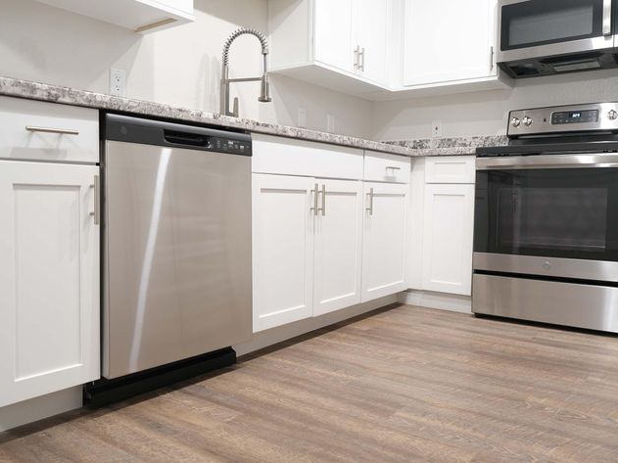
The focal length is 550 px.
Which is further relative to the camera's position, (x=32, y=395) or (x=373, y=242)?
(x=373, y=242)

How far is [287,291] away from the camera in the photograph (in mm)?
2337

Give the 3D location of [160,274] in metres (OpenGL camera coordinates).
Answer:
(-0.47, -0.14, -1.73)

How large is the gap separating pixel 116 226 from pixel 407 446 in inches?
40.4

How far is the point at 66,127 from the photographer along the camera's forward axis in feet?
4.93

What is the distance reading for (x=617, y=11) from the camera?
278 centimetres

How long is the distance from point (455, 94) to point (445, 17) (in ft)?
1.63

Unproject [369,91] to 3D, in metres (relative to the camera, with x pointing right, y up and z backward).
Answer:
(0.40, 0.92, -3.61)

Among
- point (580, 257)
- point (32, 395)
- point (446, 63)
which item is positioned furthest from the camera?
point (446, 63)

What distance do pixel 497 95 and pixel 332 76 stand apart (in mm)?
1089

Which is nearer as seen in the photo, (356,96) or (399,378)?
(399,378)

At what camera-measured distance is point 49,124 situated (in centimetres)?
146

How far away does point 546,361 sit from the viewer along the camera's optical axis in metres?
2.28

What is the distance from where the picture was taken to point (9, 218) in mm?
1390

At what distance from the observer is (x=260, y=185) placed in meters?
2.15

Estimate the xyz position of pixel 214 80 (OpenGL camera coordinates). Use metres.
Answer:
(-0.45, 0.73, -2.65)

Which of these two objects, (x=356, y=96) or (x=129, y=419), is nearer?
(x=129, y=419)

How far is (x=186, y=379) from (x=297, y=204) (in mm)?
847

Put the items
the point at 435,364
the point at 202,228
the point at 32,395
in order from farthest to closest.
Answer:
1. the point at 435,364
2. the point at 202,228
3. the point at 32,395

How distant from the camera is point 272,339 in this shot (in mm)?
2473

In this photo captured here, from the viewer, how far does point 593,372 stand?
7.04 feet

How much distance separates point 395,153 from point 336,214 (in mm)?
696

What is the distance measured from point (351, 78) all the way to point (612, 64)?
55.7 inches
